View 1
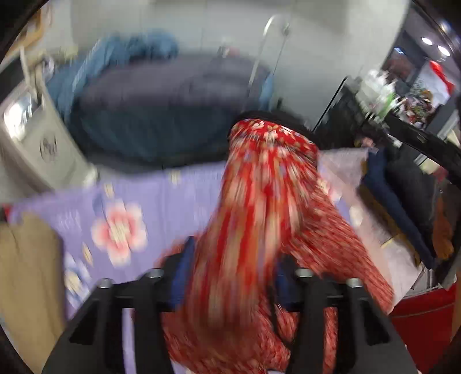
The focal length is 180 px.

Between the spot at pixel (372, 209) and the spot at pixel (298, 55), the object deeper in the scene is the spot at pixel (298, 55).
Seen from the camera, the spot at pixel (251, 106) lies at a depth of 70 centimetres.
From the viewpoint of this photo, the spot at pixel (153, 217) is 41 centimetres away.
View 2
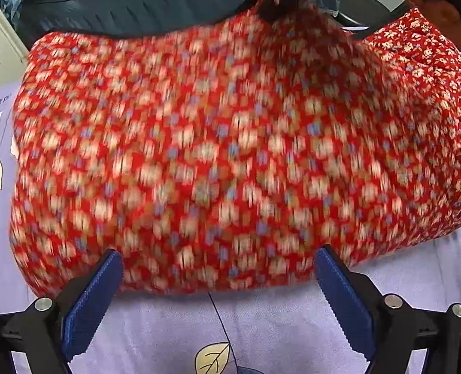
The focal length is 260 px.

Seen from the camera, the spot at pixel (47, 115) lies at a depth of 18 centimetres.
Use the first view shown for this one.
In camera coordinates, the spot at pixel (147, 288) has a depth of 7 centimetres.
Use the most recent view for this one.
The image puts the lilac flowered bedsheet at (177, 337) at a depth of 22 centimetres.
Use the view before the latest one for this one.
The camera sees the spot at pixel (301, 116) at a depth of 131 centimetres.
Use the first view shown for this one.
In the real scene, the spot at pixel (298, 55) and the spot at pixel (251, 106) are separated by 73 centimetres, point to point.
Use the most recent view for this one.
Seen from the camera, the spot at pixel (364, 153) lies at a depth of 17 centimetres.
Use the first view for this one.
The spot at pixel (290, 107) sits 127 centimetres from the camera.
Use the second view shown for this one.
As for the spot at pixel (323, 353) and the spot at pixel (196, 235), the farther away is the spot at pixel (323, 353).
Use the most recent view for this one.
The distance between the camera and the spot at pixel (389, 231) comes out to 18 centimetres.
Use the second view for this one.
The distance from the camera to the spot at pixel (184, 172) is 16 centimetres.
